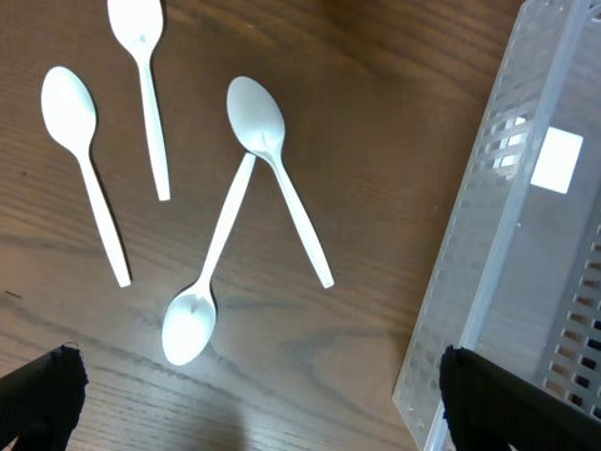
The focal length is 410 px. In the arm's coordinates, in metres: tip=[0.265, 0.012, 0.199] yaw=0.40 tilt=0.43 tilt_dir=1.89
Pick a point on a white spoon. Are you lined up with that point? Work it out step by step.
White spoon: at (68, 105)
Spot straight below the gripper: (246, 264)
Gap right in the picture ≈ -0.131 m
Gap up in the picture ≈ 0.115 m
Picture right, in the arm's axes = (cos(yaw), sin(yaw)) = (cos(0.40), sin(0.40)) = (0.921, 0.389)
Picture up, in the arm's axes = (-sin(yaw), cos(yaw)) = (-0.389, 0.921)
Move = gap right · picture right + gap up · picture up = -0.131 · (0.921, 0.389) + 0.115 · (-0.389, 0.921) = (-0.165, 0.055) m
Target = tip + move = (0.265, 0.012) + (-0.165, 0.055) = (0.100, 0.067) m
Length of the move = √((-0.165)² + 0.055²) = 0.174 m
Lined up (within 0.02 m)? 0.174 ≥ 0.02, so no
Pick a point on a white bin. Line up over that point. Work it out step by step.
White bin: at (540, 292)
Spot straight below the gripper: (246, 264)
Gap right in the picture ≈ 0.225 m
Gap up in the picture ≈ -0.020 m
Picture right, in the arm's axes = (cos(yaw), sin(yaw)) = (cos(0.40), sin(0.40)) = (0.921, 0.389)
Picture up, in the arm's axes = (-sin(yaw), cos(yaw)) = (-0.389, 0.921)
Move = gap right · picture right + gap up · picture up = 0.225 · (0.921, 0.389) + (-0.020) · (-0.389, 0.921) = (0.215, 0.069) m
Target = tip + move = (0.265, 0.012) + (0.215, 0.069) = (0.480, 0.081) m
Length of the move = √(0.215² + 0.069²) = 0.226 m
Lined up to begin with (within 0.02 m)? 0.226 ≥ 0.02, so no
